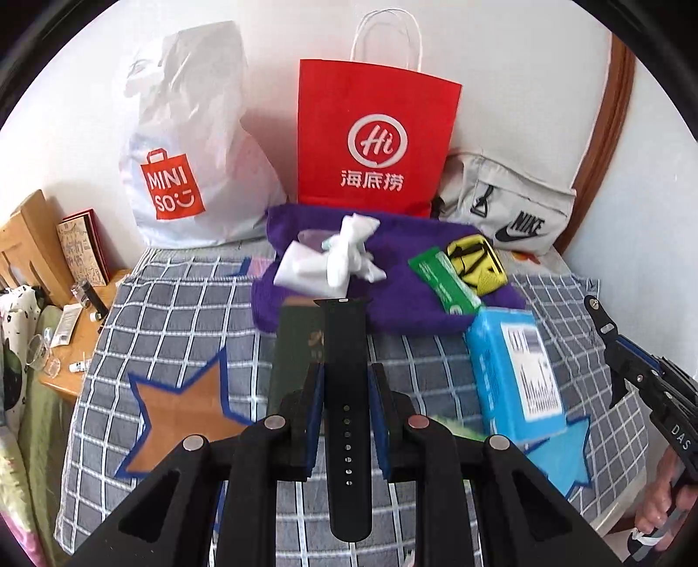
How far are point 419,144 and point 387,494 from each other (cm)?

43.4 cm

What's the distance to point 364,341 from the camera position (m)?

0.127 m

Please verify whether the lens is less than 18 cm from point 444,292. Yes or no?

no

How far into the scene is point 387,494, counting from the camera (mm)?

197 mm

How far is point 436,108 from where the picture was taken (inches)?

11.3 in

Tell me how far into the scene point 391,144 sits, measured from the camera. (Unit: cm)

33.3 cm

